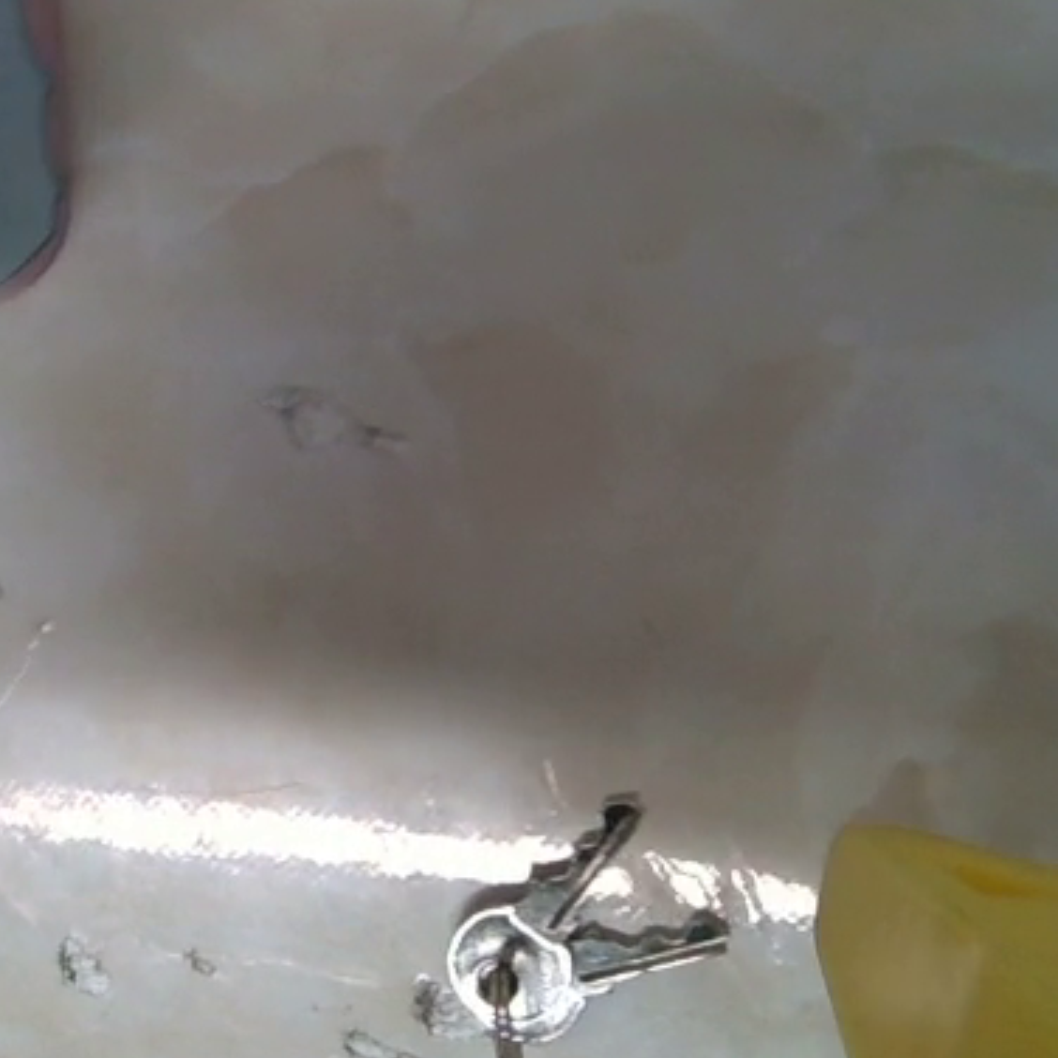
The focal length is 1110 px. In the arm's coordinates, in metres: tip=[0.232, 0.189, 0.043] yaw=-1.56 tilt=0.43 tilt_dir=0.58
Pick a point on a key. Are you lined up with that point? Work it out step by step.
Key: at (499, 989)
Spot straight below the gripper: (450, 742)
Gap right in the image ≈ 0.006 m
Gap up in the image ≈ -0.030 m
Image right, in the arm's axes = (cos(yaw), sin(yaw)) = (cos(-1.56), sin(-1.56)) = (0.011, -1.000)
Image up, in the arm's axes = (-sin(yaw), cos(yaw)) = (1.000, 0.011)
Move = gap right × image right + gap up × image up = 0.006 × (0.011, -1.000) + (-0.030) × (1.000, 0.011) = (-0.030, -0.006) m
Goal = tip + move = (0.232, 0.189) + (-0.030, -0.006) = (0.202, 0.183) m
Distance to move = √((-0.030)² + (-0.006)²) = 0.031 m
Lined up (within 0.02 m)? 0.031 ≥ 0.02, so no
